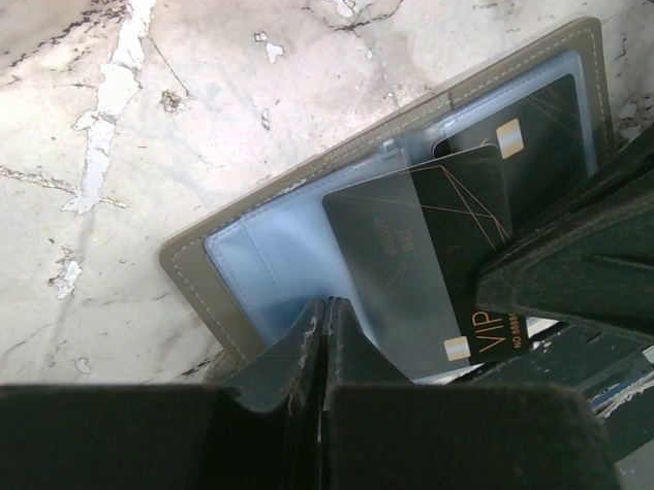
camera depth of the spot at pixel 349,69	0.13 m
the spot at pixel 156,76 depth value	0.12 m
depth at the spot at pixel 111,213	0.13 m
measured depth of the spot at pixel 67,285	0.13 m
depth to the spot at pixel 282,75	0.13 m
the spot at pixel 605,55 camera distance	0.15 m
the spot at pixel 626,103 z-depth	0.16 m
